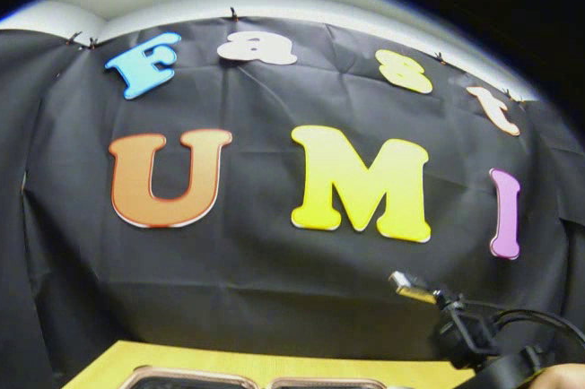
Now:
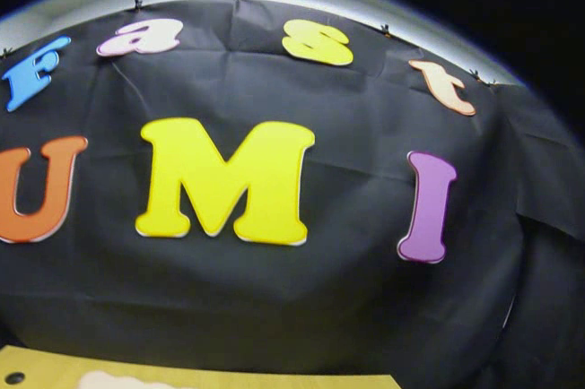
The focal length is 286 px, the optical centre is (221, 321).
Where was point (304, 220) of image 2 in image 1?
[427, 221]
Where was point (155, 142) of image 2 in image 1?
[306, 146]
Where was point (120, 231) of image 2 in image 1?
[273, 222]
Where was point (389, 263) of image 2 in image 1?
[486, 258]
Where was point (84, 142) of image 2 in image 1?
[229, 136]
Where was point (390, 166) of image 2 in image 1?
[478, 180]
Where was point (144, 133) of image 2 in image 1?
[294, 135]
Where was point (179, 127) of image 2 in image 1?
[326, 135]
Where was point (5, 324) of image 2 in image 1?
[118, 316]
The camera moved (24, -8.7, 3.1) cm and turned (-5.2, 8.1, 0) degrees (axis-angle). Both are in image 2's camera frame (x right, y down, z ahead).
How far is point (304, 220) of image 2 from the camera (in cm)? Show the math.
Same point in image 1: (427, 221)
Lens distortion: too large to triangulate
Estimated depth: about 49.6 cm
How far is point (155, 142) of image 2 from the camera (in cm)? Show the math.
Same point in image 1: (306, 146)
Lens distortion: too large to triangulate
Estimated depth: about 44.9 cm
